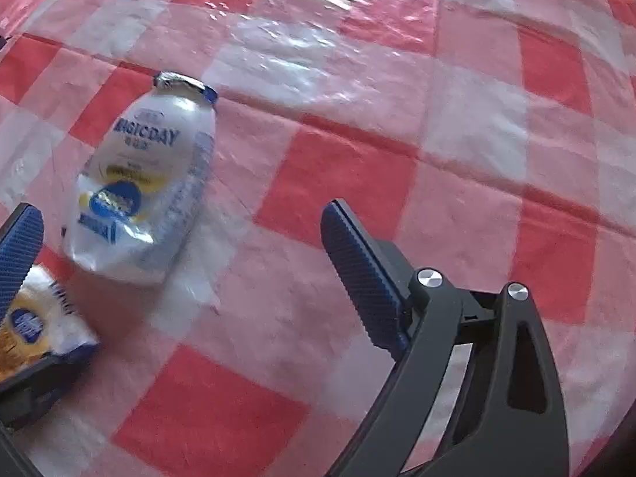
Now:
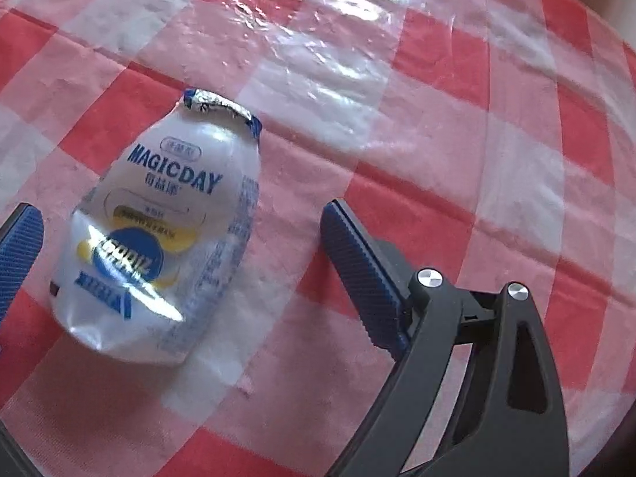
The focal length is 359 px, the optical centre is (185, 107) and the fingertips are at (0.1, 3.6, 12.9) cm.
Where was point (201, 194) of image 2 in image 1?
[165, 146]
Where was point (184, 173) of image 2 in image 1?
[151, 133]
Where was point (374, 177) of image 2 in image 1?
[318, 125]
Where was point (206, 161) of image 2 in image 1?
[167, 122]
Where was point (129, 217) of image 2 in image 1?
[116, 173]
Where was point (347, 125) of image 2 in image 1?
[293, 85]
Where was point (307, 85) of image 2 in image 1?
[260, 58]
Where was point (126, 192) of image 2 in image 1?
[113, 154]
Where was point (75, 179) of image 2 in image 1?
[80, 155]
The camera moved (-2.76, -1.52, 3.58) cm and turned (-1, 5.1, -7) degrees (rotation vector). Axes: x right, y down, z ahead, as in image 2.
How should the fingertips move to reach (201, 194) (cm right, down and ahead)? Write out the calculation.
Match in image 1: (165, 146)
Lens distortion: small
With the camera's turn undone = (165, 146) rotated by (1, -5.1, 7) degrees = (129, 135)
Disparity in x = 129 - 201 = -72 px
Pixels from centre = 129 - 185 = -56 px
Depth = (focal length * move right - pixels from centre * move ahead) / disparity = (359 * (-2.76) - (-56) * 3.58) / (-72) = (-990.84 - (-200.48)) / (-72) = -790.36 / (-72) = 11.0 cm
Right of the camera = (x - centre x) * depth / focal length = (201 - 185) * 11.0 / 359 = 0.5 cm
Down from the camera = (y - centre y) * depth / focal length = (194 - 107) * 11.0 / 359 = 2.7 cm
Offset = (right, down, depth) - fingertips = (0.5, 2.7, 11.0) - (0.1, 3.6, 12.9) = (0.4, -0.9, -1.9) cm
If I closed now, would that point be between the fingertips? maybe
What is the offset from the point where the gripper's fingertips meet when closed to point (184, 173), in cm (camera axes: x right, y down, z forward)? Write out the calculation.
Match in image 1: (151, 133)
Lens distortion: small
With the camera's turn undone = (151, 133) rotated by (1, -5.1, 7) degrees = (116, 121)
Disparity in x = 116 - 184 = -68 px
Pixels from centre = 116 - 185 = -69 px
Depth = (focal length * move right - pixels from centre * move ahead) / disparity = (359 * (-2.76) - (-69) * 3.58) / (-68) = (-990.84 - (-247.02)) / (-68) = -743.82 / (-68) = 10.9 cm
Right of the camera = (x - centre x) * depth / focal length = (184 - 185) * 10.9 / 359 = 0.0 cm
Down from the camera = (y - centre y) * depth / focal length = (173 - 107) * 10.9 / 359 = 2.0 cm
Offset = (right, down, depth) - fingertips = (0.0, 2.0, 10.9) - (0.1, 3.6, 12.9) = (-0.1, -1.6, -2.0) cm
If I closed now, would that point be between the fingertips? no
